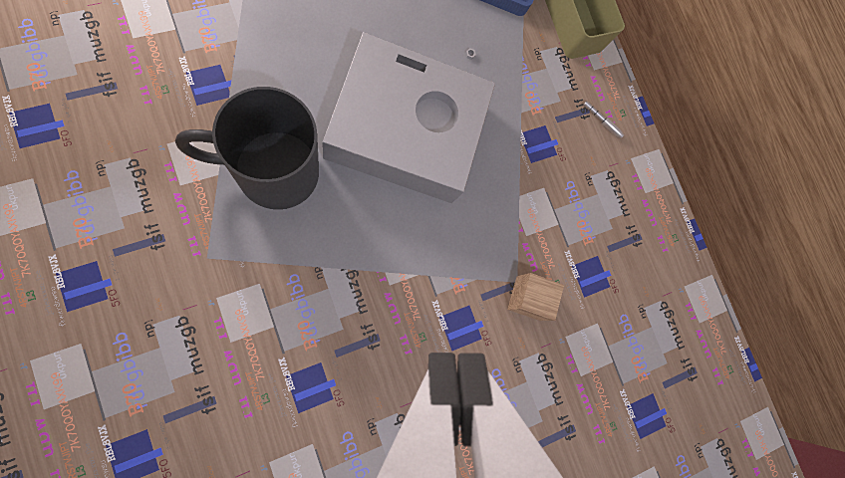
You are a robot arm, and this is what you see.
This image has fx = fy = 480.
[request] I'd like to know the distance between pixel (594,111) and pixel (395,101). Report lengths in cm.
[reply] 23.6 cm
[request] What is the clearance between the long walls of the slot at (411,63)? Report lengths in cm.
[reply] 0.9 cm
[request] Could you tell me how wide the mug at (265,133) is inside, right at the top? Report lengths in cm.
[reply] 7.5 cm
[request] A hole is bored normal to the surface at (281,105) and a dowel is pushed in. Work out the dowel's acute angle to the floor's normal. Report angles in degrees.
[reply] 90 degrees
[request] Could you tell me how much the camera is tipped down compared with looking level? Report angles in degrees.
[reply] 76 degrees
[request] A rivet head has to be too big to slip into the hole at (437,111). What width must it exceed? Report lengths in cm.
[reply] 4.3 cm
